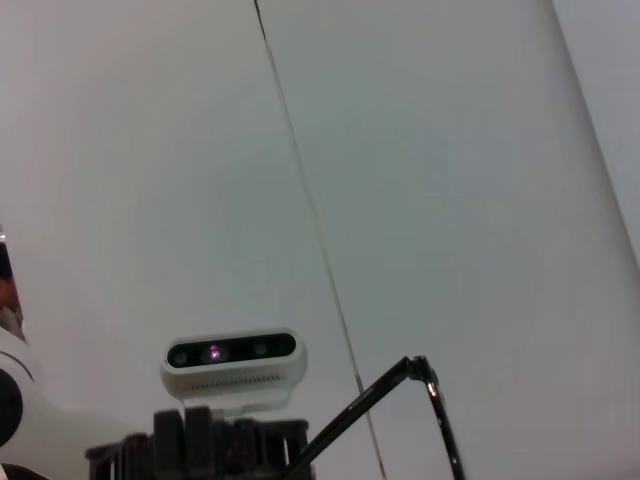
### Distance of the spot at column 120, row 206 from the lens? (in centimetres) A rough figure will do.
83cm

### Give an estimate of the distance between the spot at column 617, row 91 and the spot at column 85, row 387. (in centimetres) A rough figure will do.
79cm

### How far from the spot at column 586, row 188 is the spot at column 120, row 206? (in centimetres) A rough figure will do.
64cm

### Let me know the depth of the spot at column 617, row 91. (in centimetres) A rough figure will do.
77cm

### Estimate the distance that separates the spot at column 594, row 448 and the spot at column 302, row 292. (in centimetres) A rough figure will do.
45cm

